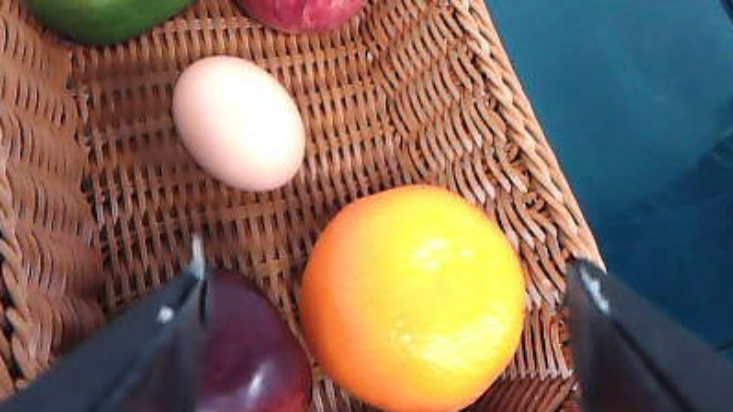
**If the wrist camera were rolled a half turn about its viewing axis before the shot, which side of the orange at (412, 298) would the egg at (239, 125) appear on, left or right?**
Right.

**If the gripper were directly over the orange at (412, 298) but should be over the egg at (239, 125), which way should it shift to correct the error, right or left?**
Left.

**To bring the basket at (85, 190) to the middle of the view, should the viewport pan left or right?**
Left.

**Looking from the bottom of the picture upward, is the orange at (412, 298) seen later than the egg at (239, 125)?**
No.

